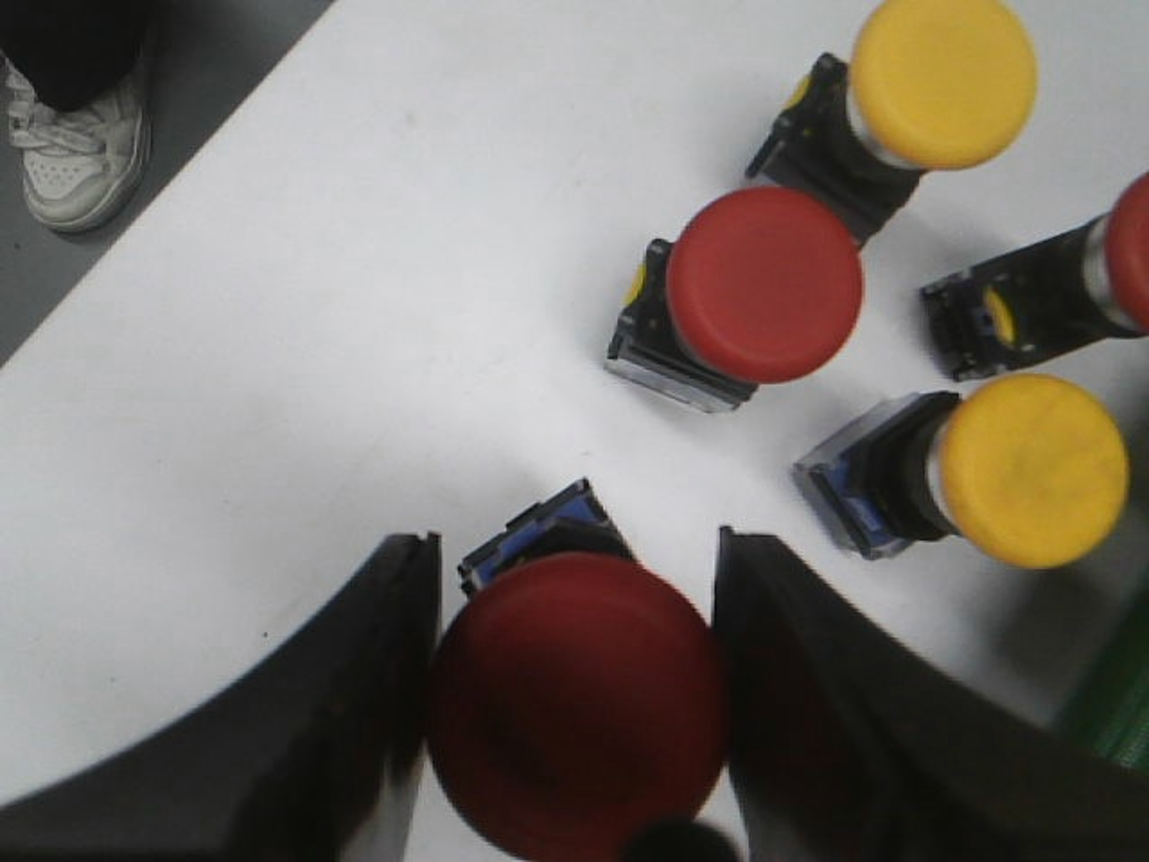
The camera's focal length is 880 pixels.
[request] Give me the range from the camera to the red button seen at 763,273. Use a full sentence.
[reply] The red button seen at 763,273 lies at roughly 16.7 cm from the camera.
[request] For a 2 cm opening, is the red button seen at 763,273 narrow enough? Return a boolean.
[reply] false
